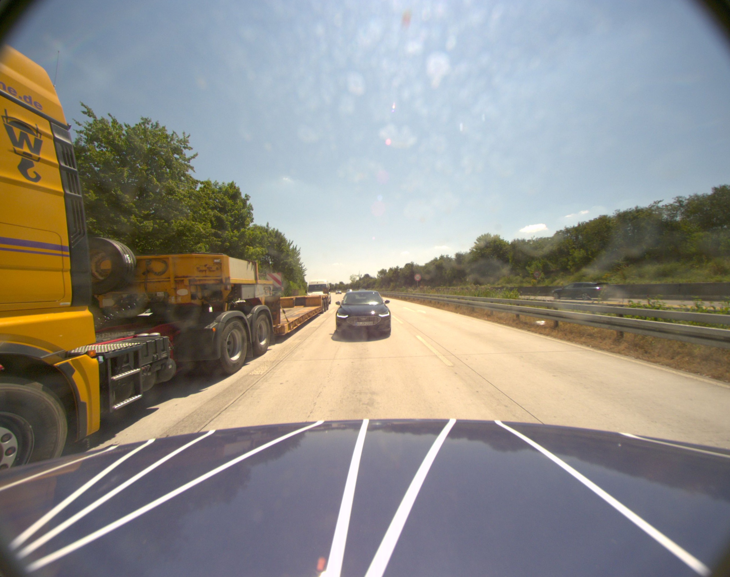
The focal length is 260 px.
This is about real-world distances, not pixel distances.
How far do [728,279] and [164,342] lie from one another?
88.4 ft

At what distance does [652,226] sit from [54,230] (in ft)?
105

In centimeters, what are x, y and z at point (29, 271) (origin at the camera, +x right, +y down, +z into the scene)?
(-261, -15, 199)

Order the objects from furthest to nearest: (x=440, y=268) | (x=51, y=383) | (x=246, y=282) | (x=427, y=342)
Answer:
(x=440, y=268), (x=427, y=342), (x=246, y=282), (x=51, y=383)

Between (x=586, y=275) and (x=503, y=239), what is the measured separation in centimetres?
2168

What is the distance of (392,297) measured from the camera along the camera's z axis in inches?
1453

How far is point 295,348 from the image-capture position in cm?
749

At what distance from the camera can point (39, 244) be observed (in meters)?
2.05

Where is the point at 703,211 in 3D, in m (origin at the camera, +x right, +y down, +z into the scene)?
(25.54, -6.03, 19.45)

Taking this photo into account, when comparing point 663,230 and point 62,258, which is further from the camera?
point 663,230

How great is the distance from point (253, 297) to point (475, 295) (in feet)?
41.9

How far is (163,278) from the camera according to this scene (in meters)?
4.23

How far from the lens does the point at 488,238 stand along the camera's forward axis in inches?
1768

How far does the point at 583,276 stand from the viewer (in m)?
25.2

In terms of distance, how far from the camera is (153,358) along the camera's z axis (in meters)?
3.30

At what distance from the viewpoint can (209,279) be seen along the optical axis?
4.51 meters

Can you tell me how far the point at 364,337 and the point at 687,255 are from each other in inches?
1004

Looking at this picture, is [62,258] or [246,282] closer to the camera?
[62,258]

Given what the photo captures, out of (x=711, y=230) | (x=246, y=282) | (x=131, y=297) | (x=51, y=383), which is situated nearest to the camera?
(x=51, y=383)

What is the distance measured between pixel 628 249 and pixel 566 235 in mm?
7810

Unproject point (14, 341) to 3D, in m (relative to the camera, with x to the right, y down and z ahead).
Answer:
(-2.60, 0.37, 1.89)

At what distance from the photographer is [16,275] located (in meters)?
1.90

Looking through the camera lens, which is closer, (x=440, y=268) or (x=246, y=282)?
(x=246, y=282)
